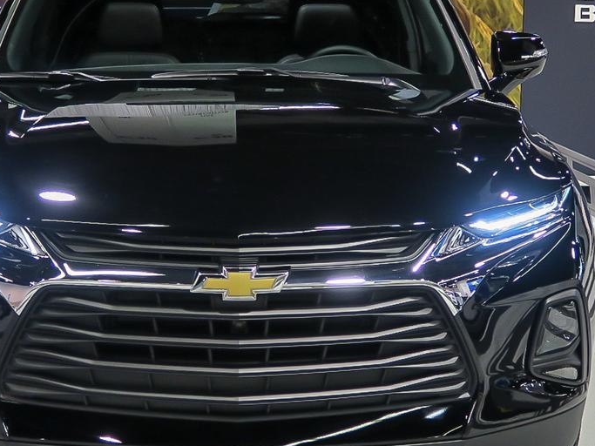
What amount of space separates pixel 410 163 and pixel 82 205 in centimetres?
70

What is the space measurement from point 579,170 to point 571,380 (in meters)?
5.82

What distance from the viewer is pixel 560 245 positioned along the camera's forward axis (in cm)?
234

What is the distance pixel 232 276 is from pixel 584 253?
0.81 meters

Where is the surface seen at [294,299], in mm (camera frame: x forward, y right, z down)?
(2095, -5, 146)

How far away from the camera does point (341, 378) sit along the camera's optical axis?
7.04ft

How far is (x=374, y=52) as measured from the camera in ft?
11.3

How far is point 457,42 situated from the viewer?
129 inches

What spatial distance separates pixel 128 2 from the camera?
134 inches

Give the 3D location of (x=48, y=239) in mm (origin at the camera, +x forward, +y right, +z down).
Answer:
(2088, -481, 31)

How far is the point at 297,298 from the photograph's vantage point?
2095mm

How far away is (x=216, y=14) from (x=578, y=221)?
5.85 ft

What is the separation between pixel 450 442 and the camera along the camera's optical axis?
221cm

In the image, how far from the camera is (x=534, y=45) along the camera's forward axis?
10.8ft

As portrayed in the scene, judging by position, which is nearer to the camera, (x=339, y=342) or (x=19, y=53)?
(x=339, y=342)

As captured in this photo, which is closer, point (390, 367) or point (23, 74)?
point (390, 367)

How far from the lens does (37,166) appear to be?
2.25m

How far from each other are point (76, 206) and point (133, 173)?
0.51 ft

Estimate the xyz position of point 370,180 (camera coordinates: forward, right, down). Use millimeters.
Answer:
(2259, 150, -87)

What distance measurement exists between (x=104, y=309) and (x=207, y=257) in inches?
8.7

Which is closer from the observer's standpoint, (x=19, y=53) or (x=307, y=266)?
(x=307, y=266)
